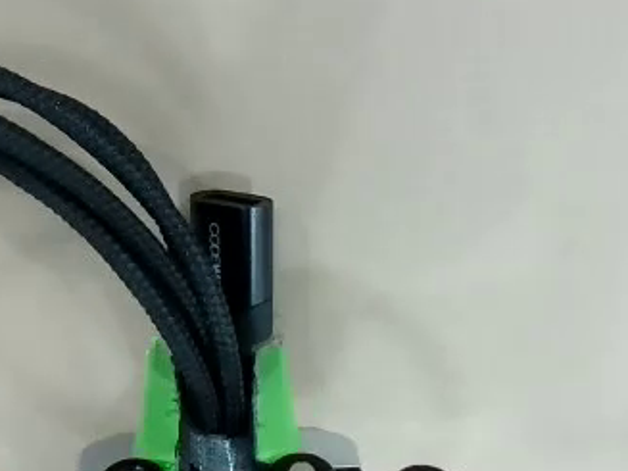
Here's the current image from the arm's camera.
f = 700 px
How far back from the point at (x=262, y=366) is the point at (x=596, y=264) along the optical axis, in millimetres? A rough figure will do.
28

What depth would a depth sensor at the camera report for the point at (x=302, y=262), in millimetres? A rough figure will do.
152

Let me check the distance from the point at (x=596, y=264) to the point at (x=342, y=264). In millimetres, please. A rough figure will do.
64

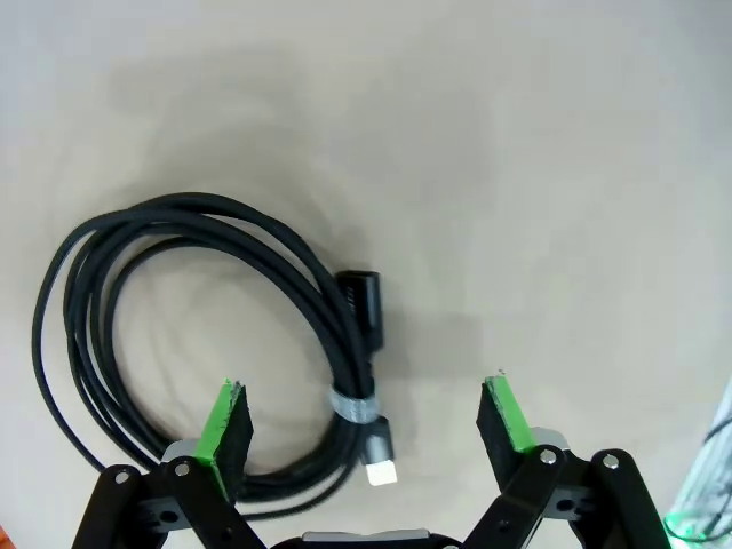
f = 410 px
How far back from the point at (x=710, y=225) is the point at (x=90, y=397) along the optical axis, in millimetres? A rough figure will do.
26

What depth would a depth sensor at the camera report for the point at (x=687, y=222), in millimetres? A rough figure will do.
148

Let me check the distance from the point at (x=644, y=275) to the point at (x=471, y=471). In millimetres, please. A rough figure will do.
124

